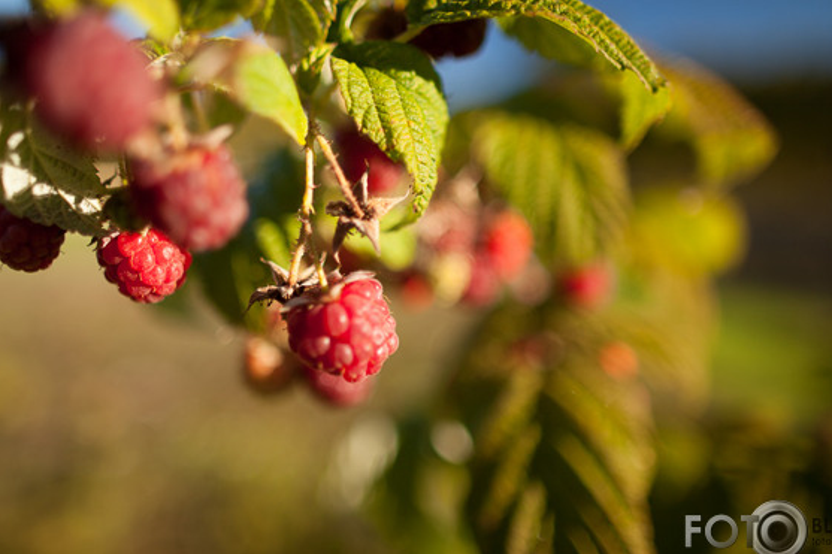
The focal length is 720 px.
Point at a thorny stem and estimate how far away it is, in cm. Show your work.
Pixel: (303, 214)
Opposite edges: (293, 284), (311, 121)
Span in pixels = sqrt((311 - 293)^2 + (284 - 121)^2) = 164 px
Actual span ≈ 2.9 cm
Distance from the camera = focal length * actual span / span in pixels = 720 * 2.9 / 164 = 12.7 cm
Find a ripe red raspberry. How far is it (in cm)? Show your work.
Pixel: (79, 78)
Opposite edges: (2, 26), (147, 124)
Span in pixels = sqrt((147 - 2)^2 + (124 - 26)^2) = 175 px
Actual span ≈ 2.3 cm
Distance from the camera = focal length * actual span / span in pixels = 720 * 2.3 / 175 = 9.5 cm
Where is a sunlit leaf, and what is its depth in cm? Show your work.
Pixel: (396, 106)
Opposite edges: (362, 44), (435, 187)
Span in pixels = sqrt((435 - 362)^2 + (187 - 44)^2) = 161 px
Actual span ≈ 3.0 cm
Distance from the camera = focal length * actual span / span in pixels = 720 * 3.0 / 161 = 13.4 cm
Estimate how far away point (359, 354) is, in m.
0.127
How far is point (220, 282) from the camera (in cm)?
16.9
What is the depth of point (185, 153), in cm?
11.0
